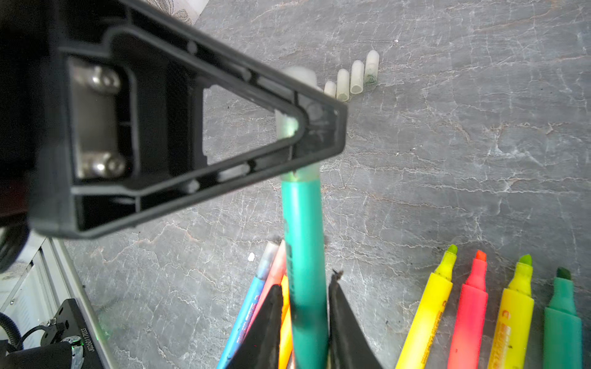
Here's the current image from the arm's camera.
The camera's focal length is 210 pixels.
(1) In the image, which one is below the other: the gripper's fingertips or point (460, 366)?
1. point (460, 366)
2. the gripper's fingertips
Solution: 1
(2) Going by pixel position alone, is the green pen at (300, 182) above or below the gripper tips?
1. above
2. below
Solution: 1
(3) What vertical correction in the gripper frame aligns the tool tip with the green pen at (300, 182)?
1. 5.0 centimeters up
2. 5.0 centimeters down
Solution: 1
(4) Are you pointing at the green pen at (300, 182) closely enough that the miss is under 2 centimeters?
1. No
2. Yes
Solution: 1
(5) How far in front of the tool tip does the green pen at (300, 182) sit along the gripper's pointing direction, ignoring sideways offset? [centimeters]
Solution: 0.8 centimeters
